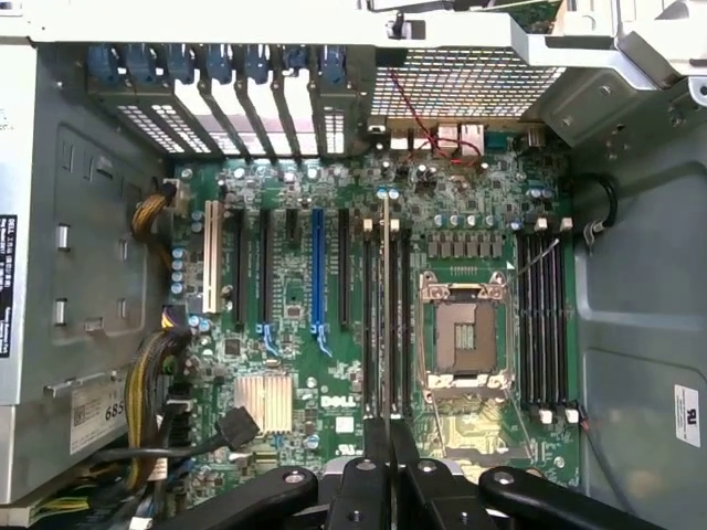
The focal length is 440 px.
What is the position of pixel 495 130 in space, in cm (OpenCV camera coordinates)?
(11.3, -11.0, 34.3)

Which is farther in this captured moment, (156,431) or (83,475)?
(83,475)

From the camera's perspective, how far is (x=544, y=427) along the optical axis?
1.126 feet

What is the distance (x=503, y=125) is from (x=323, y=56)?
0.17 metres

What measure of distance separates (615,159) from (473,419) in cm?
21.8

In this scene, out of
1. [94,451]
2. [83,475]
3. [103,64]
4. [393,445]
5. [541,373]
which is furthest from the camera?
[541,373]

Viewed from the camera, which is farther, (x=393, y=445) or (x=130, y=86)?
(x=130, y=86)

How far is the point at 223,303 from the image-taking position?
0.34m

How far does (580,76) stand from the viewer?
247 mm

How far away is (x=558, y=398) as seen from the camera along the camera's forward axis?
34.1 centimetres

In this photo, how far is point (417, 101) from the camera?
0.971 ft

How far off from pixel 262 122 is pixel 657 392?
29.8 centimetres

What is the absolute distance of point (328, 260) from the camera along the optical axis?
13.71 inches

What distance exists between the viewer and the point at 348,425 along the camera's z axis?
33.9cm

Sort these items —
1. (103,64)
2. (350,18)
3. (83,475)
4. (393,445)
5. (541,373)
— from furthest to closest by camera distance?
(541,373), (83,475), (103,64), (350,18), (393,445)

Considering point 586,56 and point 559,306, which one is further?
point 559,306

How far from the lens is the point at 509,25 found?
20.5 cm

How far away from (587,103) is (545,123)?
0.226 ft

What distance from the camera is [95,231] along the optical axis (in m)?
0.25

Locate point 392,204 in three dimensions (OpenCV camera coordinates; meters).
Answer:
(0.032, -0.053, 0.352)

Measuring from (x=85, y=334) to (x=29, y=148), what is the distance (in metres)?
0.10

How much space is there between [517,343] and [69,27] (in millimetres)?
347

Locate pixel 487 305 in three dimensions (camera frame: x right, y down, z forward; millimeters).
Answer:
(108, 28, 347)
